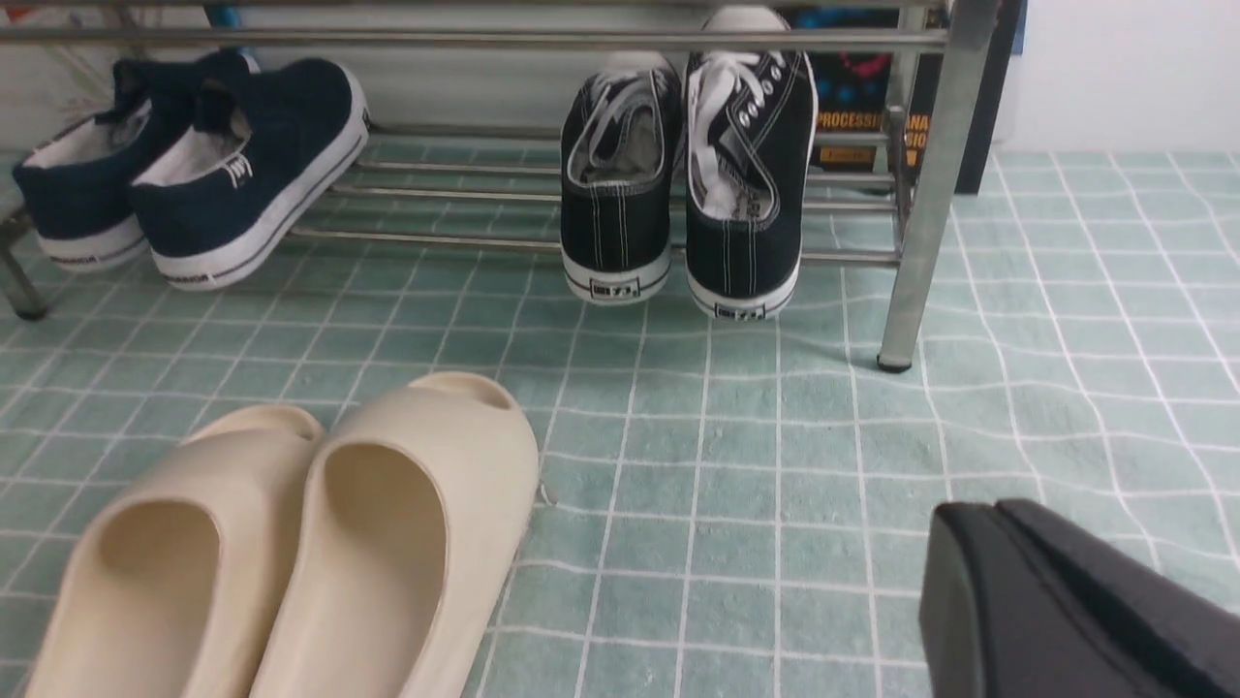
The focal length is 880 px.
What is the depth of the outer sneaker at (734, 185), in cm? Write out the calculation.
Actual span ≈ 7.1 cm
Edge pixels: (688, 185), (804, 185)
Apparent span = 804 - 688 = 116 px
Depth = focal length · actual span / apparent span = 880 · 7.1 / 116 = 53.9 cm
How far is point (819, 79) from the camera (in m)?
0.69
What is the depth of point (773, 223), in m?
0.50
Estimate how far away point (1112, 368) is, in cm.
56.4
